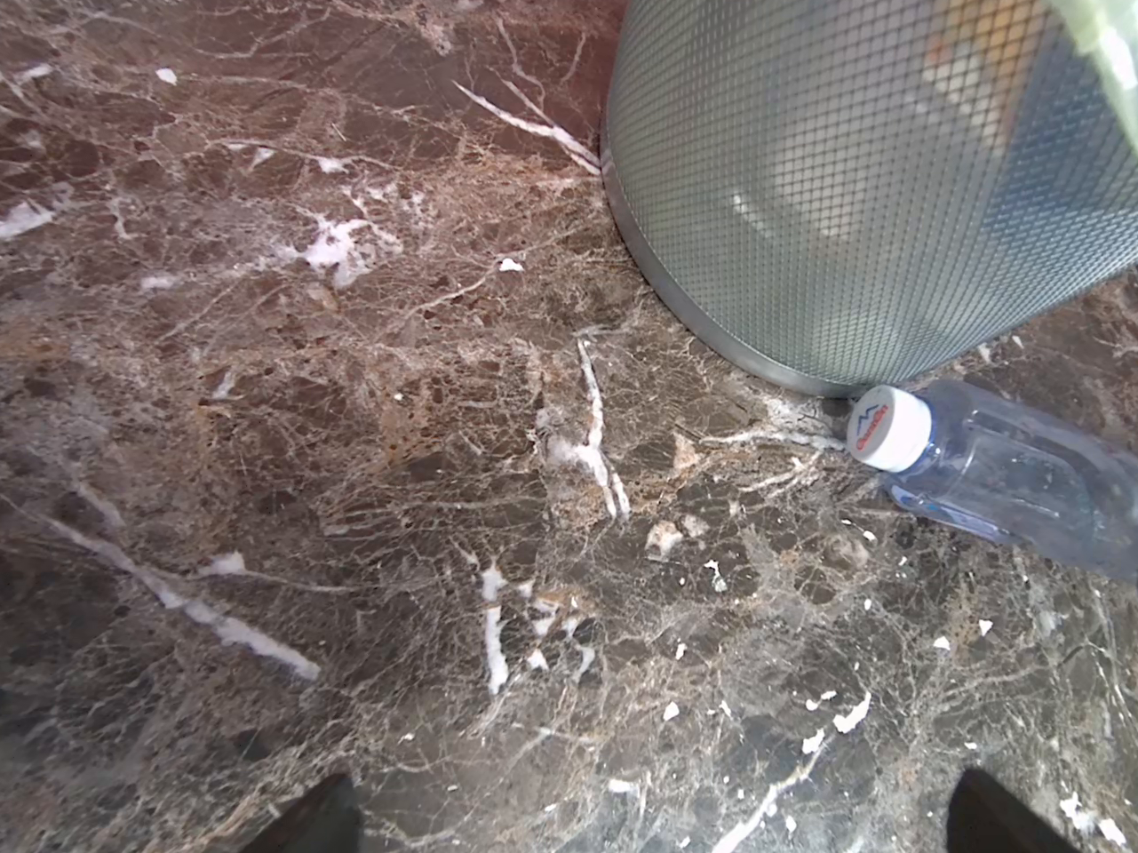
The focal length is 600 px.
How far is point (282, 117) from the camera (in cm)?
23.2
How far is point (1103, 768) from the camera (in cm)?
27.9
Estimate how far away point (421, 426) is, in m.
0.216
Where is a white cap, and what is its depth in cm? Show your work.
Location: (891, 429)
Opposite edges: (850, 416), (928, 442)
Span in the image = sqrt((928 - 850)^2 + (442 - 416)^2) = 82 px
Physical span ≈ 3.3 cm
Distance = focal length * physical span / span in the image = 600 * 3.3 / 82 = 24.1 cm
